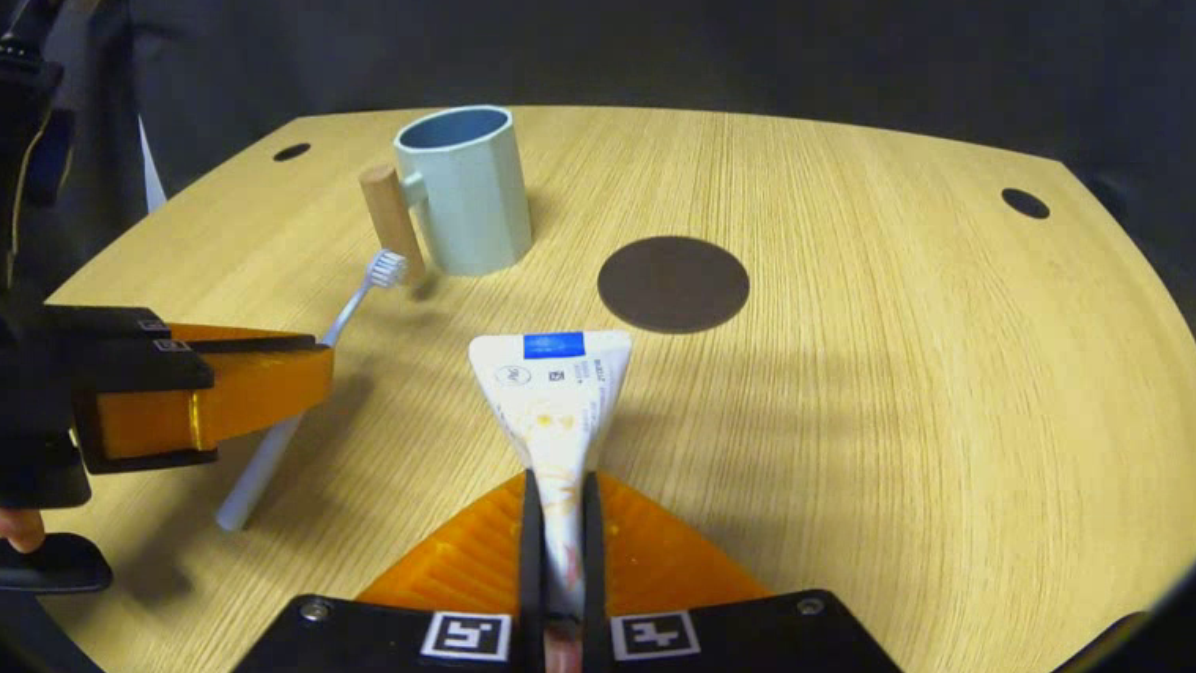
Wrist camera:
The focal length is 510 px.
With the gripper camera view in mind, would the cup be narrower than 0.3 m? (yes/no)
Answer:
yes
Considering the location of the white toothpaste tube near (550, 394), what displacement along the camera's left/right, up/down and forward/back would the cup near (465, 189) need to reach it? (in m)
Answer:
0.056 to the right, 0.099 down, 0.167 back
